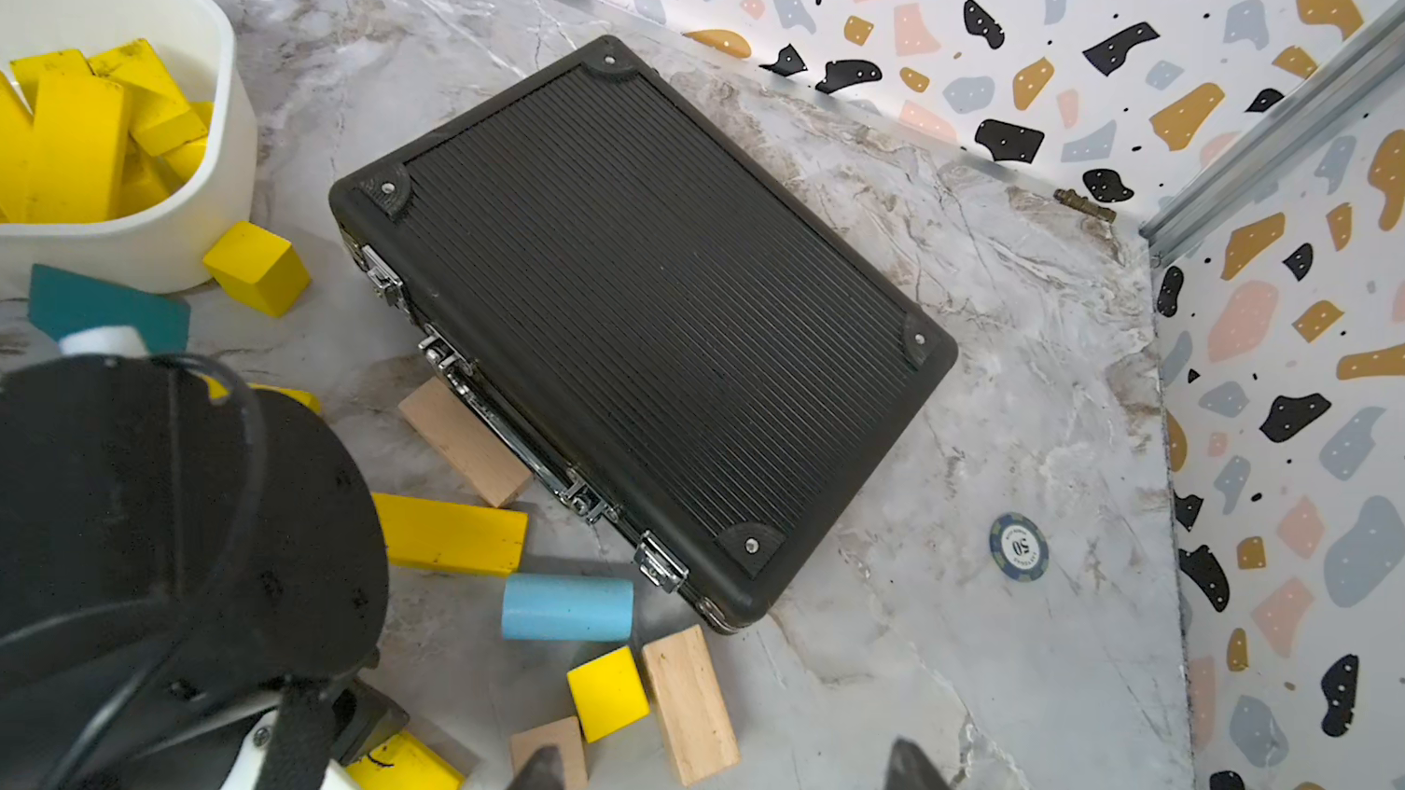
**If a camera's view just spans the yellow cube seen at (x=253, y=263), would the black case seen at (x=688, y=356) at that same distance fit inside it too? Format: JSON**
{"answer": "no"}

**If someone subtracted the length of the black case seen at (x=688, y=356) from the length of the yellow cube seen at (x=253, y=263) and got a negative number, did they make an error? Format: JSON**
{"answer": "no"}

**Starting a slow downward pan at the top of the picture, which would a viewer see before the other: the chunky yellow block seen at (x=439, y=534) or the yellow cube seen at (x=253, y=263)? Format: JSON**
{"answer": "the yellow cube"}

